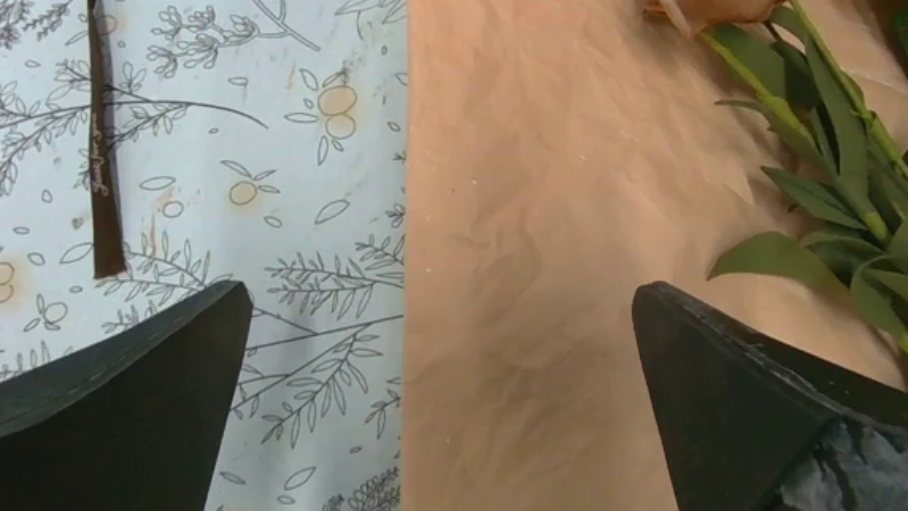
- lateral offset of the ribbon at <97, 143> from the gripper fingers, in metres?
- Measured sideways from the fingers, the position of the ribbon at <97, 143> is 0.112 m to the left.
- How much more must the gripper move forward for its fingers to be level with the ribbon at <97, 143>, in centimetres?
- To be level with the ribbon at <97, 143>, the gripper must still advance 7.9 cm.
